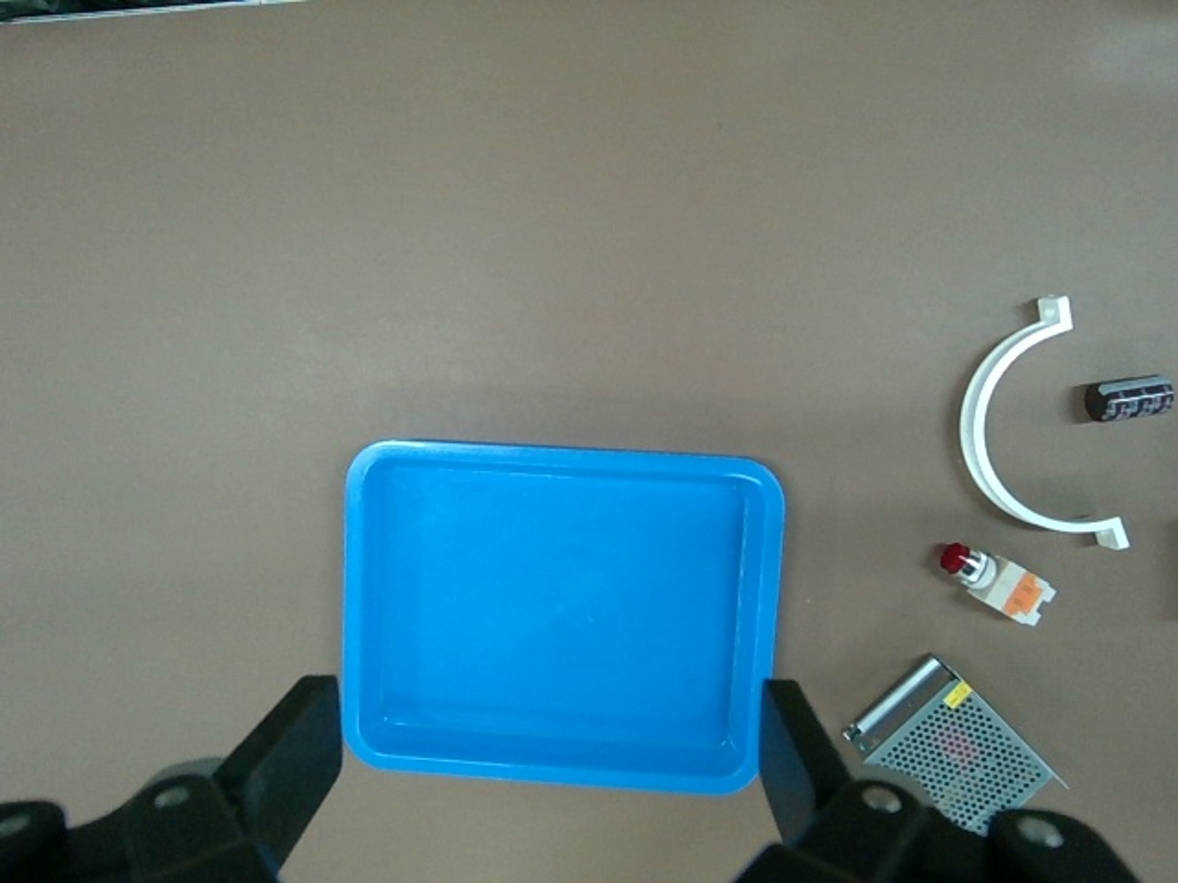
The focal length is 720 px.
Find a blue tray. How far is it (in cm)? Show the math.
Location: (562, 607)
Edge pixels: (346, 605), (774, 627)
Size in pixels = sqrt((774 - 346)^2 + (627 - 605)^2) = 429 px
Physical size ≈ 33.2 cm
Depth = focal length * physical size / size in pixels = 720 * 33.2 / 429 = 55.7 cm
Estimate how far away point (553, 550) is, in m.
0.572
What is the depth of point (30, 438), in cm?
58.3
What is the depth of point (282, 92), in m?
0.553
